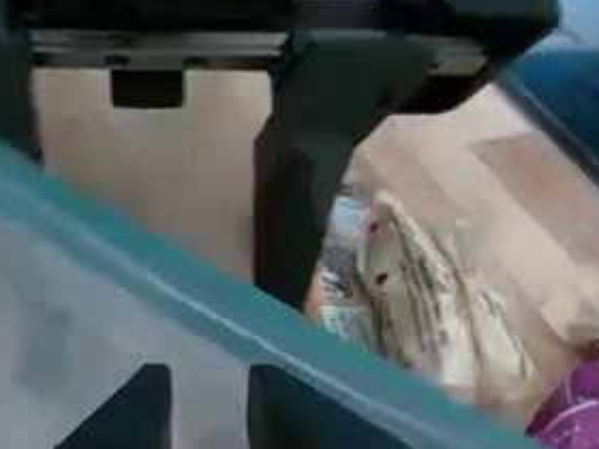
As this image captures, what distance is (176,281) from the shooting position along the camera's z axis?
113mm

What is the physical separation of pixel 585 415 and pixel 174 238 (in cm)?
12.8

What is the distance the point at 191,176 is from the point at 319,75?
2.55 inches

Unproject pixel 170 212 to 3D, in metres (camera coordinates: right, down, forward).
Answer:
(-0.037, -0.003, 0.196)

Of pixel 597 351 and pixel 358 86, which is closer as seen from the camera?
pixel 358 86

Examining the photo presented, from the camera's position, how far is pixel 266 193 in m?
0.164

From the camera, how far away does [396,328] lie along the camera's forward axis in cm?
20.2

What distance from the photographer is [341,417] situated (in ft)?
0.282

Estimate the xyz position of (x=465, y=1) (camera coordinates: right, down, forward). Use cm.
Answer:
(3.4, -4.8, 16.3)

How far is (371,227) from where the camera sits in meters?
0.221

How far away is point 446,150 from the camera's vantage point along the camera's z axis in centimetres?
27.3

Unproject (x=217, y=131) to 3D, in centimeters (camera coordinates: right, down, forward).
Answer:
(-2.7, -3.0, 22.6)

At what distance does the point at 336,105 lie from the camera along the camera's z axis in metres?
0.162

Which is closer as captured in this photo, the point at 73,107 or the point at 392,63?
the point at 392,63

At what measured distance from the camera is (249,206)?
21.2 centimetres

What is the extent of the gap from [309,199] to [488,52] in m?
0.053

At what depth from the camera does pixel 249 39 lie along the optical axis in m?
0.159

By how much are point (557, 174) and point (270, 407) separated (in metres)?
0.233

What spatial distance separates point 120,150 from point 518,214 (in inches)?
5.73

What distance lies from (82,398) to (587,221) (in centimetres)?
20.7
